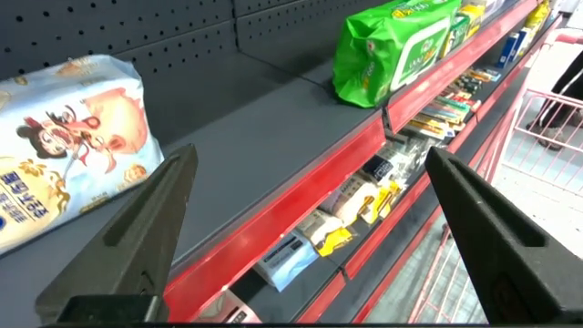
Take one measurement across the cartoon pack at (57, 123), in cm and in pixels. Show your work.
Real size ~ 12.6 cm
Opposite edges: (42, 70), (83, 211)
Size in pixels = sqrt((83 - 42)**2 + (211 - 70)**2) = 147 px
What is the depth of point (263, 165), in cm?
31.8
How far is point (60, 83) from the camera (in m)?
0.238
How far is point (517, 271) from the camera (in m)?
0.080
